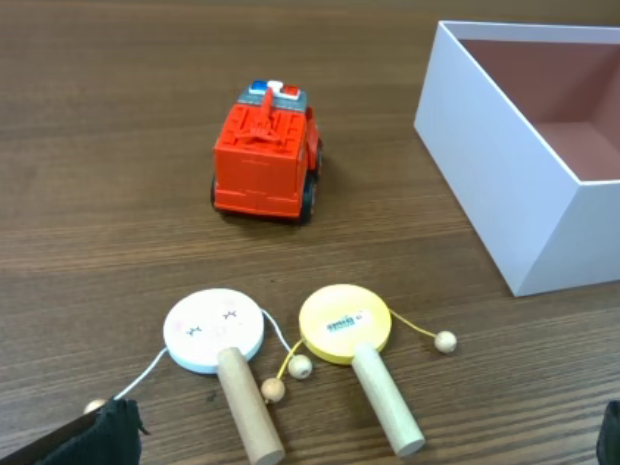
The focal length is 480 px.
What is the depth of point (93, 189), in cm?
31.4
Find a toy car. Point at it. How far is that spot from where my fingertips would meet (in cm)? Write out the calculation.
Where the fingertips would meet: at (366, 424), depth ≈ 9.5 cm
Toy car: at (268, 149), depth ≈ 26.0 cm
Ahead = object depth − fingertip depth = 26.0 − 9.5 = 16.5 cm
Right of the fingertips ≈ -5.5 cm
Down from the fingertips ≈ -9.1 cm
Distance = √(ahead² + right² + down²) = √(16.5² + (-5.5)² + (-9.1)²) = 19.6 cm
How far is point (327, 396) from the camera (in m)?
0.240
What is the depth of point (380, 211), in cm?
33.8
